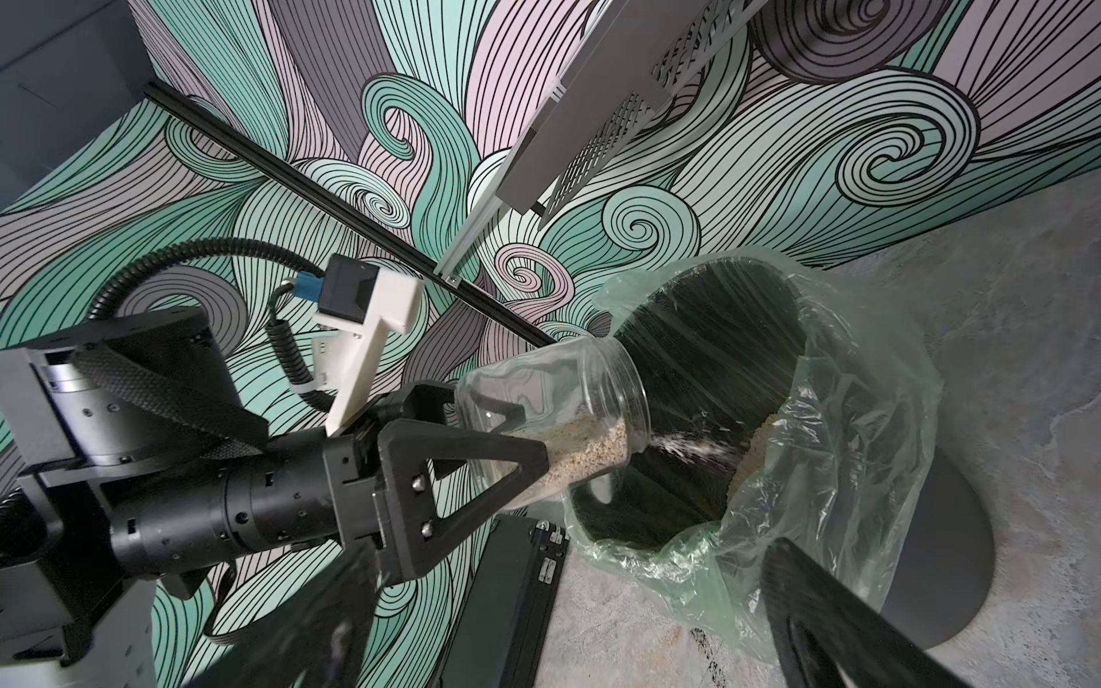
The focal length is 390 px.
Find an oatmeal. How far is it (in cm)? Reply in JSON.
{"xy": [586, 446], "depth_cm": 22.7}
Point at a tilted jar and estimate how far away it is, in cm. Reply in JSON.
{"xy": [553, 387], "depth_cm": 23.3}
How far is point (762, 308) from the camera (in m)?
0.29
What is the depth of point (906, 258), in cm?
41.9
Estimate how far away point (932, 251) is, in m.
0.40
